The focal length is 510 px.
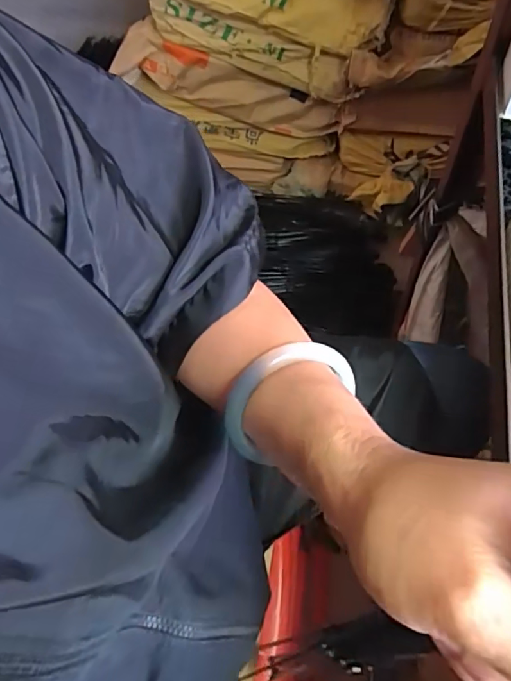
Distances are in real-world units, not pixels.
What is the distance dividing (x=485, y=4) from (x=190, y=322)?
2.919ft

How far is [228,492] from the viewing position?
40.2 centimetres

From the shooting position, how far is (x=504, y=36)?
0.458m

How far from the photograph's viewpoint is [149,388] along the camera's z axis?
0.885ft

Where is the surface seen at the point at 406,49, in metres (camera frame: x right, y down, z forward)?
(0.312, -0.606, 0.965)

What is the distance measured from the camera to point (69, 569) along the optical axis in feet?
0.676

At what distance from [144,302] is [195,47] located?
1023 mm

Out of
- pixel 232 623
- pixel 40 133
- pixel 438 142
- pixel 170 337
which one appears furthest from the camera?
pixel 438 142

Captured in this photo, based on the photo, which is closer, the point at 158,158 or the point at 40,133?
the point at 40,133

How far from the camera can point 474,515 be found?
0.155 meters

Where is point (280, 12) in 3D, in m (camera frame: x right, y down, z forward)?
(0.048, -0.640, 0.899)

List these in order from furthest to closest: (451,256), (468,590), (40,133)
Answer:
(451,256), (40,133), (468,590)

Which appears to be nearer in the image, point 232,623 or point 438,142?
point 232,623

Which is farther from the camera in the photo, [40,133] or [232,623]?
[232,623]

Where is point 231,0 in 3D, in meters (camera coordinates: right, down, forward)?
(-0.047, -0.668, 0.905)

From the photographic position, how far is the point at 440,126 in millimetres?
1088

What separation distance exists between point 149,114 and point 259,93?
0.994 meters

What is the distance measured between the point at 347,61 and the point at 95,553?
0.980 m

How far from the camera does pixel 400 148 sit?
3.874 ft

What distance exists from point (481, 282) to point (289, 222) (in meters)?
0.630

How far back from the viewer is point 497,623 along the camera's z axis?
0.457 feet

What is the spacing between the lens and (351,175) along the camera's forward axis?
130.7cm

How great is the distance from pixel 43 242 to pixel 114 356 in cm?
7.1
